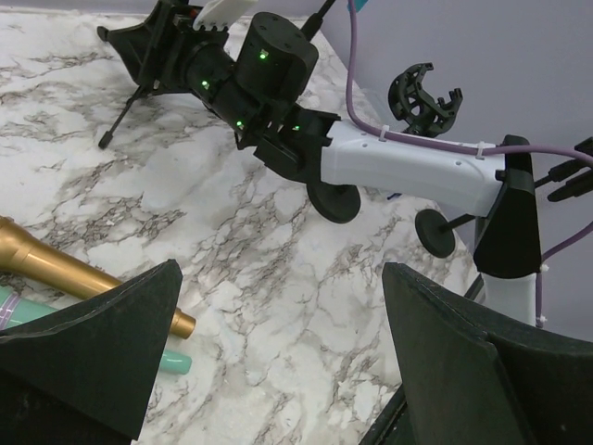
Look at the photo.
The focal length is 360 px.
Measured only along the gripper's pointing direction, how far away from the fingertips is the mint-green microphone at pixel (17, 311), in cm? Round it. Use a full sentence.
In the gripper's forward direction, the gap from the tips to the mint-green microphone at pixel (17, 311) measures 6 cm.

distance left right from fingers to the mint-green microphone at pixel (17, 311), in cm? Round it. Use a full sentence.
The lateral shift required before the jaws line up with the mint-green microphone at pixel (17, 311) is 23 cm left.

